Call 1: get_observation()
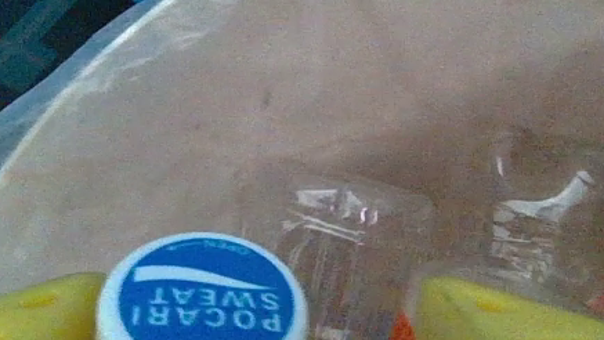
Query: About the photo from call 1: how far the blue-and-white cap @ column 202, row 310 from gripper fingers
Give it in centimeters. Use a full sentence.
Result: The distance separating the blue-and-white cap @ column 202, row 310 from the fingertips is 2.4 cm.
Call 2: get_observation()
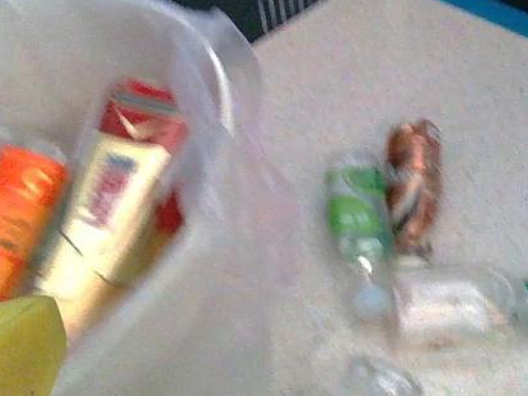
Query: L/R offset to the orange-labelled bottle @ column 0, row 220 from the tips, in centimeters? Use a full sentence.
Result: Relative to the jaws, the side-to-side position of the orange-labelled bottle @ column 0, row 220 is 15.6 cm to the left.
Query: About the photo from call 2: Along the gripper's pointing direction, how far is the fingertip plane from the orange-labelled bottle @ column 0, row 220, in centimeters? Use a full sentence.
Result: The approach depth from the fingertips to the orange-labelled bottle @ column 0, row 220 is about 13.5 cm.
